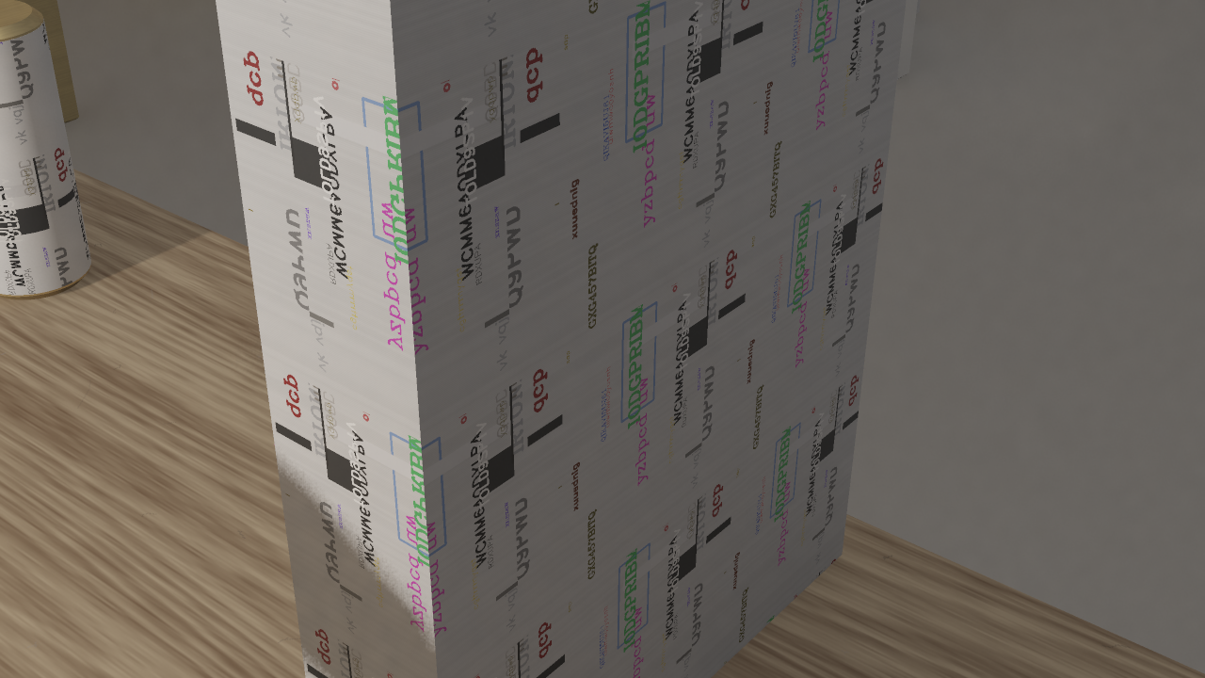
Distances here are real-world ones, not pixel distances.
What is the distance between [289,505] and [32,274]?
1.252 ft

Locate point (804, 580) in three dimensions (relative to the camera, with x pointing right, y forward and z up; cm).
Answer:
(7.2, 52.7, -8.7)

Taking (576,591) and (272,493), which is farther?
(272,493)

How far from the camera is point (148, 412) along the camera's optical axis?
0.626m

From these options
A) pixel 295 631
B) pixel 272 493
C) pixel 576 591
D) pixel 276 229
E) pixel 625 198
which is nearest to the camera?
pixel 276 229

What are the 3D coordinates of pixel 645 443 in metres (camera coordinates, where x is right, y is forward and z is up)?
(0.012, 0.404, -0.029)

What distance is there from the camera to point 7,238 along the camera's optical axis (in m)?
0.686

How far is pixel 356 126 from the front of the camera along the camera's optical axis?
29.6 cm

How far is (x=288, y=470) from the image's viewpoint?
369mm

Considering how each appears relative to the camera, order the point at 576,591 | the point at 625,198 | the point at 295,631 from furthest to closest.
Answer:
the point at 295,631 → the point at 576,591 → the point at 625,198

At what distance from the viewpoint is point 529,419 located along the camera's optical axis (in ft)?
1.169

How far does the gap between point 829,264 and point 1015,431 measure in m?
1.397

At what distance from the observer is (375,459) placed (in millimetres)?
341

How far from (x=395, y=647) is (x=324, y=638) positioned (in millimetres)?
32

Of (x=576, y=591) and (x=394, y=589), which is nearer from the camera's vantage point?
(x=394, y=589)

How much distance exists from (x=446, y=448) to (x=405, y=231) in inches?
2.31

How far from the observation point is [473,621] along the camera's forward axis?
367 millimetres

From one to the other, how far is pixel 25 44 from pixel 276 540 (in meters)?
0.265

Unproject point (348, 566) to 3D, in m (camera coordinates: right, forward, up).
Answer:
(-0.064, 0.369, -0.057)

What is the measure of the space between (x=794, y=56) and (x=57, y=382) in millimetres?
394

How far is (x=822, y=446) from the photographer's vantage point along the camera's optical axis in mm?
499

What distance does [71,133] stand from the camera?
8.328 feet
